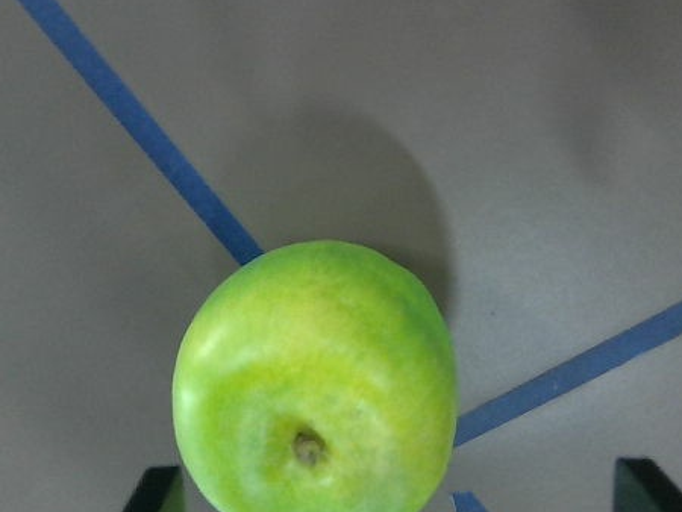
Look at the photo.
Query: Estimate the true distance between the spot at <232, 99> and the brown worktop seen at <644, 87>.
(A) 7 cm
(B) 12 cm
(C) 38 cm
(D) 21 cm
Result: (B)
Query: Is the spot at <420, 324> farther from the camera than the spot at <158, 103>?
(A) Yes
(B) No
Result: (B)
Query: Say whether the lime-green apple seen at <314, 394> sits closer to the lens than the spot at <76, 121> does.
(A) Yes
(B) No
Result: (A)
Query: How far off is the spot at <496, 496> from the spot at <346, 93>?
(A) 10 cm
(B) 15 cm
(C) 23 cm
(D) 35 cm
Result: (B)
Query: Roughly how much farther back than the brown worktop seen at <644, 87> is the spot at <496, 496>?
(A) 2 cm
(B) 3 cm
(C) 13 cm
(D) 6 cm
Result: (D)
